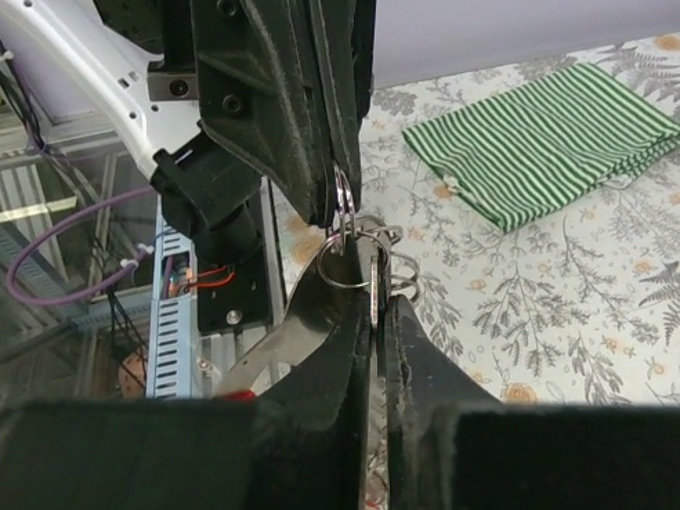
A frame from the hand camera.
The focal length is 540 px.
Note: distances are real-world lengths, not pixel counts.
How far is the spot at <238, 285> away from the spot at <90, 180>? Around 316 mm.
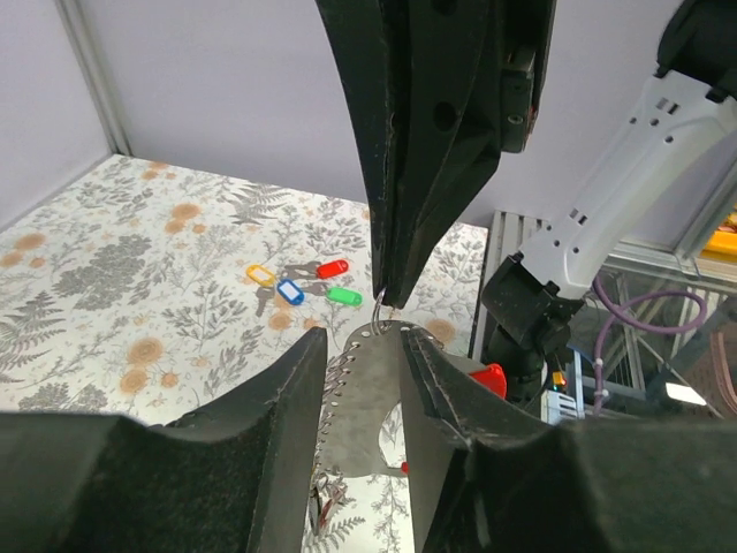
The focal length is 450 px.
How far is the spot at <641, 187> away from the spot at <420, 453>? Around 360 mm.
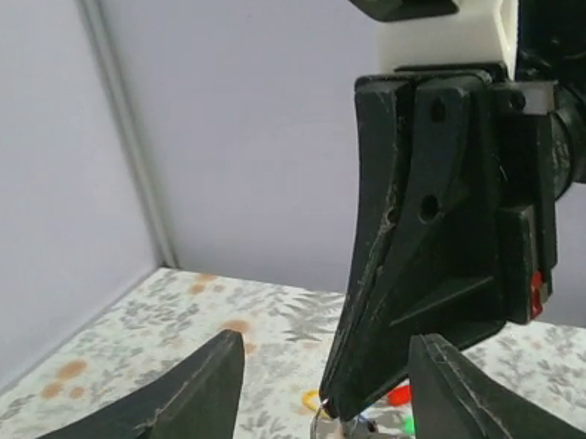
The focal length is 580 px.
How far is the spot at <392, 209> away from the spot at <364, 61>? Around 557 mm.
